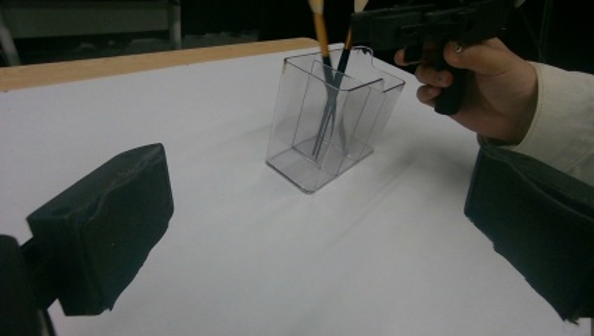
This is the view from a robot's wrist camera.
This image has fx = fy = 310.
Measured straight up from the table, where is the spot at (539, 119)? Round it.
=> 10 centimeters
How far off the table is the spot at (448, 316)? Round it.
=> 0 centimeters
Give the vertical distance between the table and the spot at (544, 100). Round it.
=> 11 centimeters
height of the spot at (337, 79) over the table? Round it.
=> 9 centimeters
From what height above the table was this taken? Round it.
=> 18 centimeters
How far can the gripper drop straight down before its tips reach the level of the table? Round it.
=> 12 centimeters
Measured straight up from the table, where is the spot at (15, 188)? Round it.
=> 0 centimeters
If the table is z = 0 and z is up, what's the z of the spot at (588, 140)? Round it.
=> 10 centimeters
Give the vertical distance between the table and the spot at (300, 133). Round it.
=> 5 centimeters
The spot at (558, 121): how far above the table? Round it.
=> 10 centimeters
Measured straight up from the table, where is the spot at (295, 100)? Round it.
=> 8 centimeters
